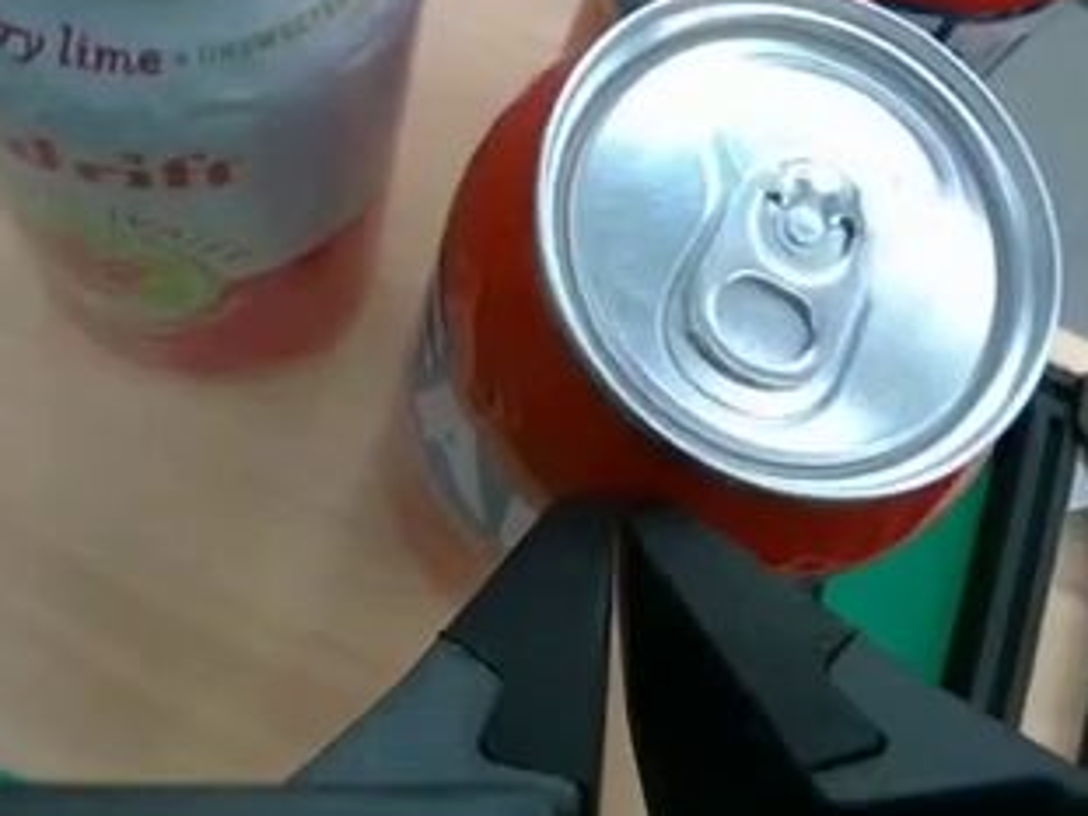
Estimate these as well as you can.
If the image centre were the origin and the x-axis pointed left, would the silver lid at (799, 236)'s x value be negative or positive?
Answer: Negative
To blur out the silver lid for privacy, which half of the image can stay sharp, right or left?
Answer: Left
